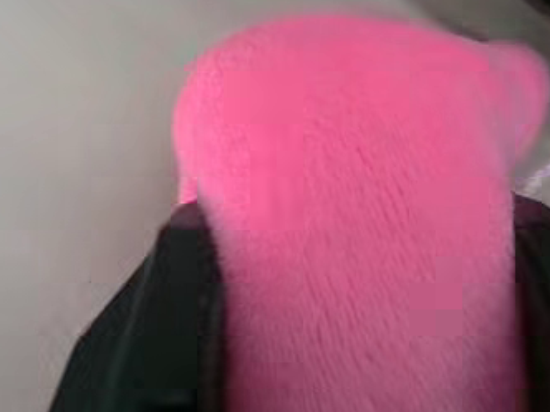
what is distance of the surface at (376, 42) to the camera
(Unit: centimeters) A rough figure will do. The camera is 8 cm from the surface at (376, 42).
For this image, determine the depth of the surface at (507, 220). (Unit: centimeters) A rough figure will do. It's roughly 8 cm from the lens.
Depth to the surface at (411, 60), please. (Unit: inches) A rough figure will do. Somewhere near 3 in.
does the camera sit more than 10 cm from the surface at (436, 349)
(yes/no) no
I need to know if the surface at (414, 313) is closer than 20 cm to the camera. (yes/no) yes
